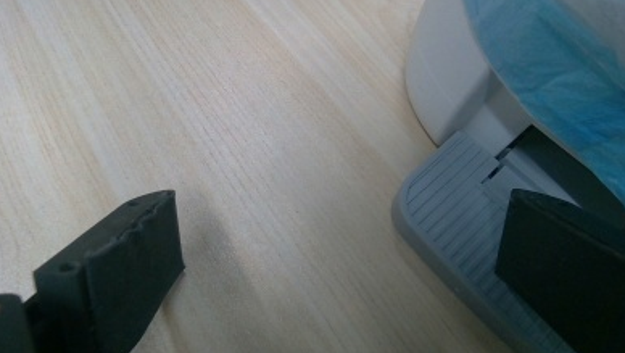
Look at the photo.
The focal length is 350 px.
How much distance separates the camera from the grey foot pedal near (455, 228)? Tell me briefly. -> The range from the camera to the grey foot pedal near (455, 228) is 10.3 cm.
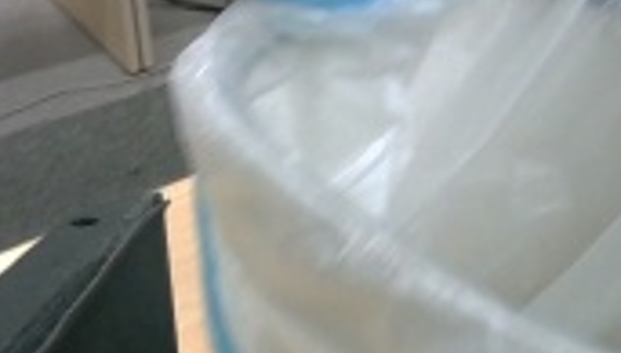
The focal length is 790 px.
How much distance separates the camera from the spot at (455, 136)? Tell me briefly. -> The range from the camera to the spot at (455, 136) is 32.2 cm.
